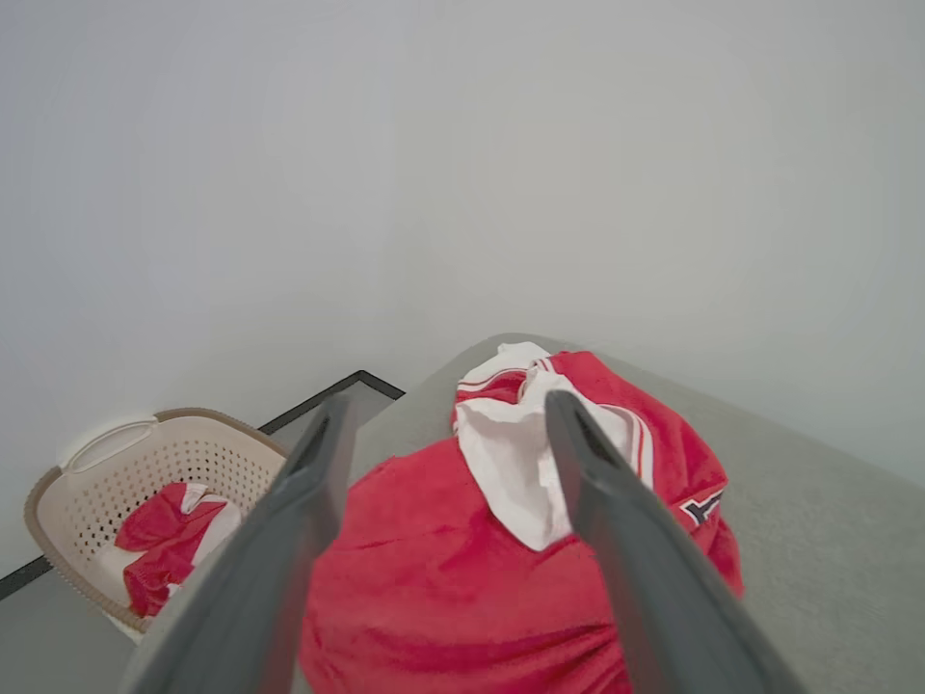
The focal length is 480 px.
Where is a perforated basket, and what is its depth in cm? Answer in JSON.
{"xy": [193, 444], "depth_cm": 68.4}
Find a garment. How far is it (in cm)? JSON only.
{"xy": [450, 610], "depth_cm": 24.3}
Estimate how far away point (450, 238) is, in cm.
76.8
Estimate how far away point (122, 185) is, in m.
0.512
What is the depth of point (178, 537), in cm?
61.1
